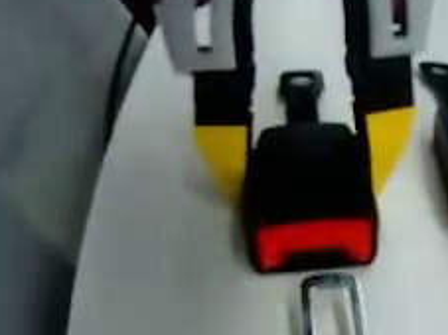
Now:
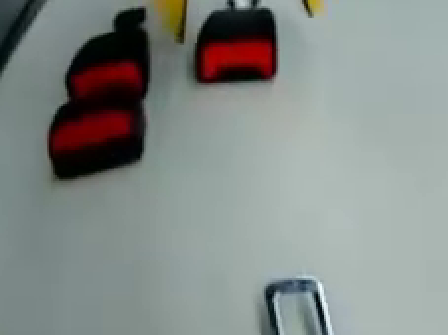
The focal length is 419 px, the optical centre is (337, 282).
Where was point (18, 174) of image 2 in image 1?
out of view
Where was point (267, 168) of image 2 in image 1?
out of view
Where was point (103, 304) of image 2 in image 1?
out of view
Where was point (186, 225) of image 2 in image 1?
out of view
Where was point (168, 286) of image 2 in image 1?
out of view
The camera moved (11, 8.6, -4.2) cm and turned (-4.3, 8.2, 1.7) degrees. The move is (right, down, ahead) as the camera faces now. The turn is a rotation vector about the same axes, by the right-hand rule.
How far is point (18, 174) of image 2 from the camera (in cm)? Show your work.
Match in image 1: out of view, so can't triangulate
Depth ≈ 18.3 cm
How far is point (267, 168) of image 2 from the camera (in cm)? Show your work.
Match in image 1: out of view, so can't triangulate
Depth ≈ 20.3 cm
